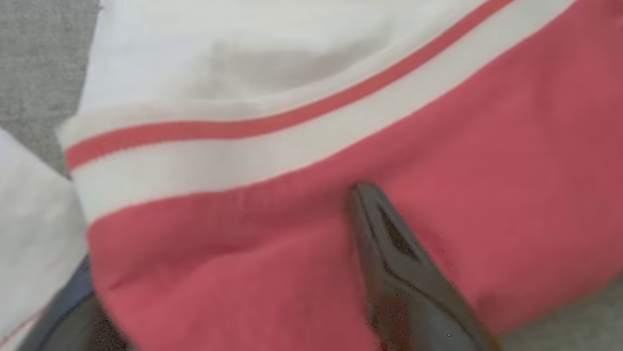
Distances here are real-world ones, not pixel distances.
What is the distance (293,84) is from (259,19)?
23 millimetres

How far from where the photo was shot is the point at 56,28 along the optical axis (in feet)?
0.387

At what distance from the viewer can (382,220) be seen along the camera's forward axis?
0.306ft

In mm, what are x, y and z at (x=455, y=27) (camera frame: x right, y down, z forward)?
(37, -39, 130)

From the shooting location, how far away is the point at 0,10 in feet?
0.386

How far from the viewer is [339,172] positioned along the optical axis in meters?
0.103

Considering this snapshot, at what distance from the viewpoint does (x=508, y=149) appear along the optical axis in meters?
0.115

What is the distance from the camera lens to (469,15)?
0.437ft

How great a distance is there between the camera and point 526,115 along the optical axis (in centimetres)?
12.0

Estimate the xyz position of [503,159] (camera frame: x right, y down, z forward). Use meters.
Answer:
(0.042, -0.004, 0.114)

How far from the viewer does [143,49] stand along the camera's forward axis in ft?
0.356

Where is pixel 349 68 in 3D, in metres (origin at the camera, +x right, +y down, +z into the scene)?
(0.009, -0.026, 0.121)

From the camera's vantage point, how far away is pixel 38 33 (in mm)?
116

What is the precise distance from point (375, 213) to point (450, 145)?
1.26 inches
